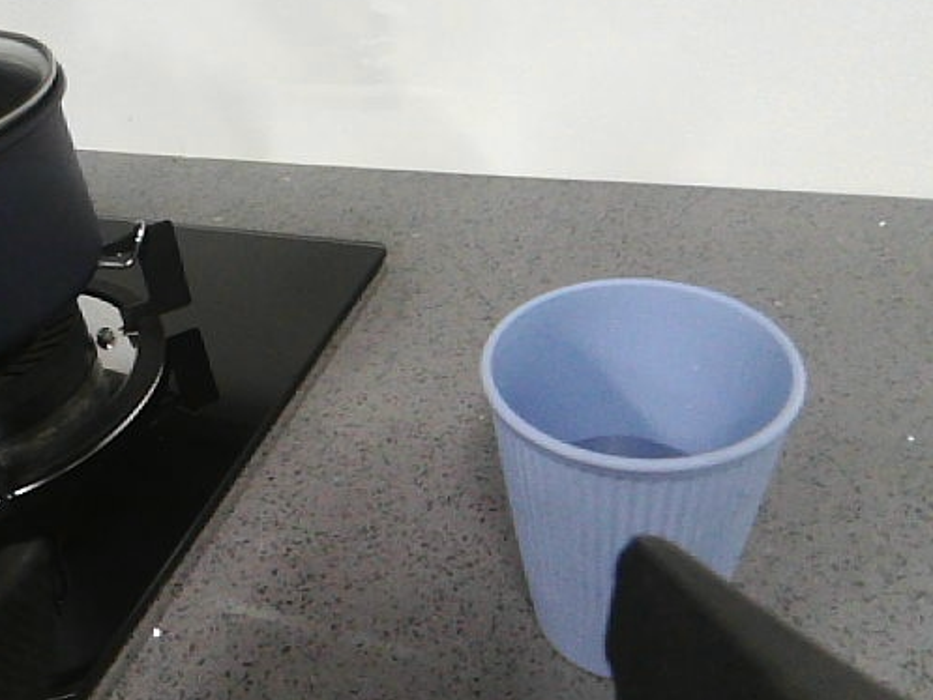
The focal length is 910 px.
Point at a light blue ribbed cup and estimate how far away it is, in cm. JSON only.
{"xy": [647, 395], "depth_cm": 29.9}
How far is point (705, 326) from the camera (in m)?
0.278
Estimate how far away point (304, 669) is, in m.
0.311
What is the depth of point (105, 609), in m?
0.334
